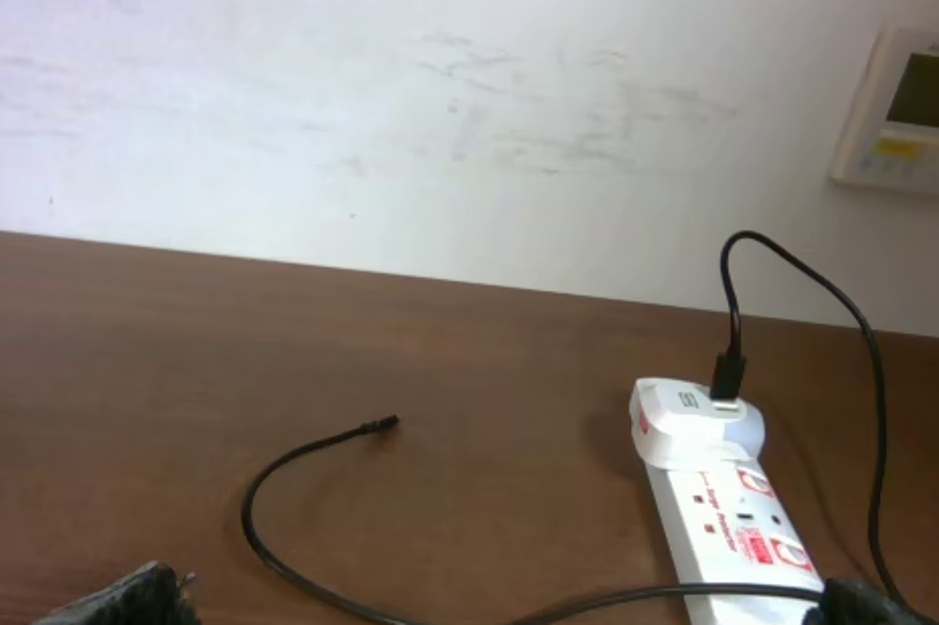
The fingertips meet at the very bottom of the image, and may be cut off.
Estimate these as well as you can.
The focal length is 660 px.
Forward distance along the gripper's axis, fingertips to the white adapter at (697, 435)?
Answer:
239 millimetres.
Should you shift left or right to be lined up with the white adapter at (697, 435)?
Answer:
Right.
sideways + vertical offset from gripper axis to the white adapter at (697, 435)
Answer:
Right: 104 millimetres; down: 114 millimetres.
